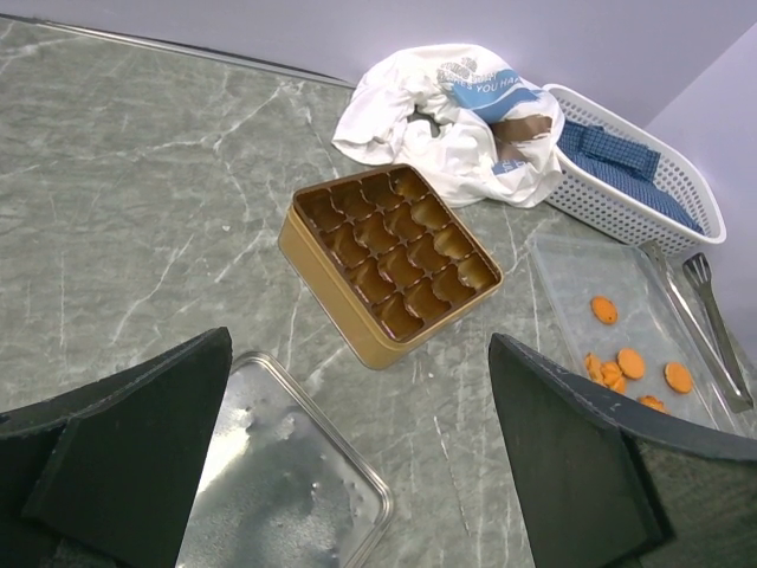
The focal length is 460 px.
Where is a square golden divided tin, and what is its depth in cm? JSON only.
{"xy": [387, 259], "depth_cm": 47.4}
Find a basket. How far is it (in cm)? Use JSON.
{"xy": [582, 195], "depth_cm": 69.0}
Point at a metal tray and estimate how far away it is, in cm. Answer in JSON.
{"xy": [288, 497], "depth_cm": 36.0}
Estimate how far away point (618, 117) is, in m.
0.807
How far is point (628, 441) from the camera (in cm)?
6.7
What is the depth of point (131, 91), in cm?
51.9
